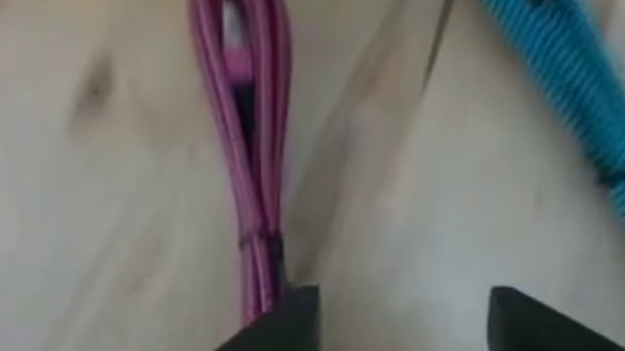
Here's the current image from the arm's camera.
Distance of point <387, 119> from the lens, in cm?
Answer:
Approx. 15.0cm.
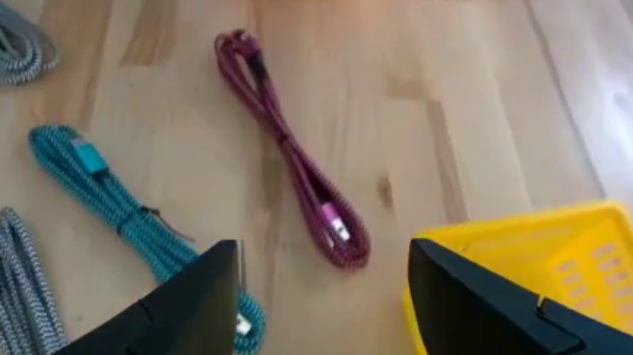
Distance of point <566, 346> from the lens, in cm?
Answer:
Approx. 6.4cm.
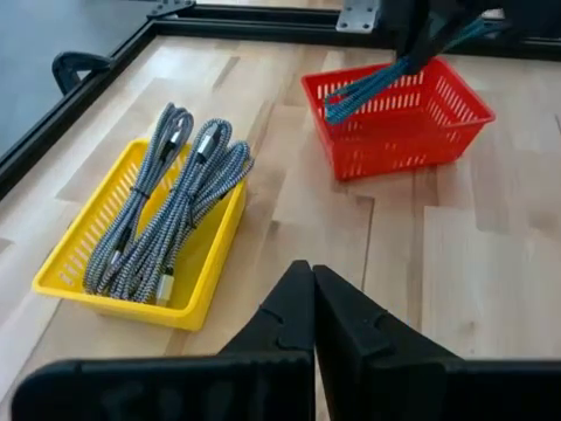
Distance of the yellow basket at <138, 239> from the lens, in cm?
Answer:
Approx. 28.9cm.
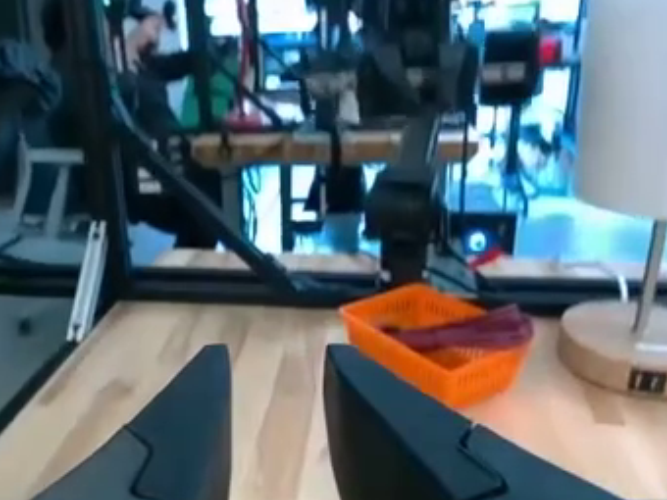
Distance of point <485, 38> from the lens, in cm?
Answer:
Approx. 52.6cm.
